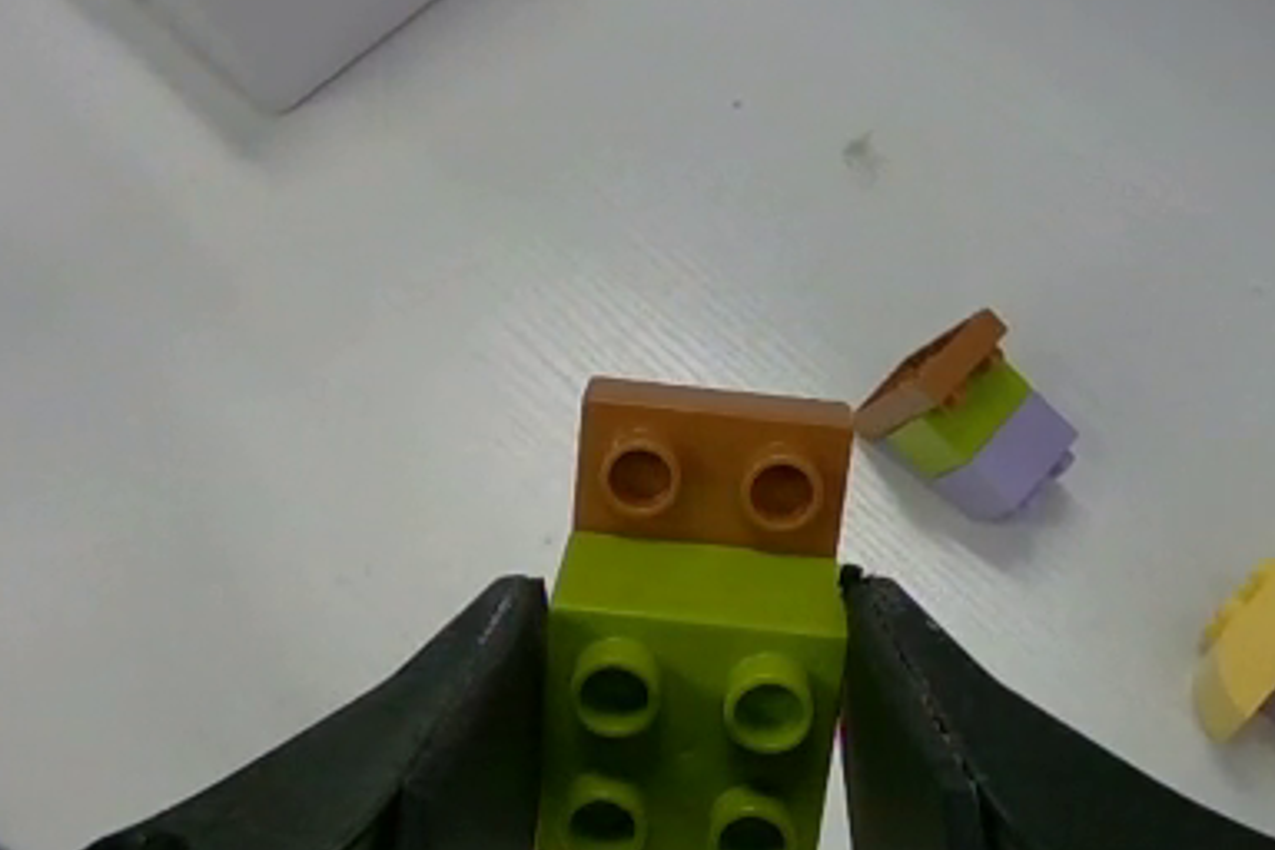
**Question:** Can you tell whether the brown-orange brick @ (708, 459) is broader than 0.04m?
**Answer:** no

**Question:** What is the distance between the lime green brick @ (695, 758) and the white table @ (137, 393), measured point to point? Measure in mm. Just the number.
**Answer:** 373

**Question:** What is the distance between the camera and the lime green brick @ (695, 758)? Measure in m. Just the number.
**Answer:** 0.136

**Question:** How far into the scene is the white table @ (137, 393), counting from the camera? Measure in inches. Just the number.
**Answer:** 17.8

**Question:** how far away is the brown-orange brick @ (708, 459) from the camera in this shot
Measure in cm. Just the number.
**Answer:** 14.8

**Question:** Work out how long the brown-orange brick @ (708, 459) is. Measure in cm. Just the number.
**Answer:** 3.0

